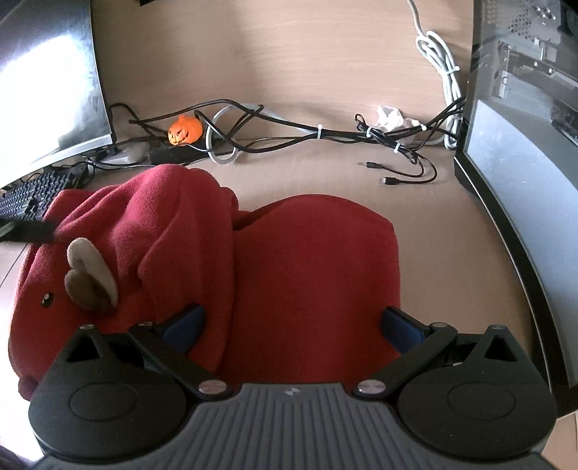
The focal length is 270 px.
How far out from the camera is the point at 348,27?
11.06 inches

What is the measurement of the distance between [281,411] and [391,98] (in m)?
0.426

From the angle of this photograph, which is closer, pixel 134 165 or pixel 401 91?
pixel 401 91

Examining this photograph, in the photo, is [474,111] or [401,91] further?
[401,91]

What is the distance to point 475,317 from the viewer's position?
188 millimetres

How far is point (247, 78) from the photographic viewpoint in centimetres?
35.9

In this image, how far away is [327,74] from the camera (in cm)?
34.0

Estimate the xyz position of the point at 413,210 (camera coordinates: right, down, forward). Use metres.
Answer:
(0.137, -0.042, 0.287)

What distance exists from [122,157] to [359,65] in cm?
43.6

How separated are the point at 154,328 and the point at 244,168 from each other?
0.321 metres

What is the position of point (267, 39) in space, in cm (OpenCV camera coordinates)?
(-3.6, -30.3, 31.0)

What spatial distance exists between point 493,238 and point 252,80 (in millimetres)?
399

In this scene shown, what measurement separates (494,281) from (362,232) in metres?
0.163

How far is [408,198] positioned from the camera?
0.302m

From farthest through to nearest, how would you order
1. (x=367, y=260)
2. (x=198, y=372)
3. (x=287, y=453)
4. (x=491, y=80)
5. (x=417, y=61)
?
(x=417, y=61) > (x=491, y=80) > (x=367, y=260) > (x=198, y=372) > (x=287, y=453)

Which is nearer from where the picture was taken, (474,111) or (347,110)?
(474,111)

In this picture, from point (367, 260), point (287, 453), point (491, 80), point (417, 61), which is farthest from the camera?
point (417, 61)

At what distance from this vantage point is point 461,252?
23.8 centimetres

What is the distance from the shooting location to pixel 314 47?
0.312 m

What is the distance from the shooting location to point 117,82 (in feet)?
1.176

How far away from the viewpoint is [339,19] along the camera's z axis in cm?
27.4

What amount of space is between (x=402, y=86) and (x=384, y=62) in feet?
0.157

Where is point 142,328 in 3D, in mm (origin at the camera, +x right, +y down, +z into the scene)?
(-54, 29, 84)
